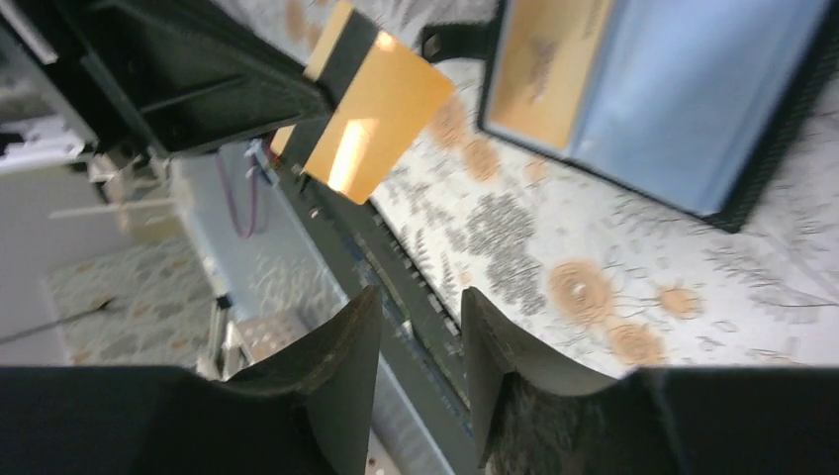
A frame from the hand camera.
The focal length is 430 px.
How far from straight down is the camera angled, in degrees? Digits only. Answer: 50
